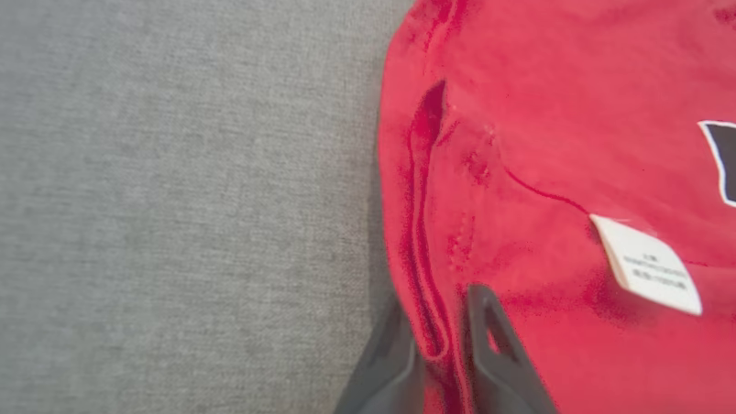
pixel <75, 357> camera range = 11.5 centimeters
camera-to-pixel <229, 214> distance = 13.8 centimeters
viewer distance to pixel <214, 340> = 12.0 centimeters
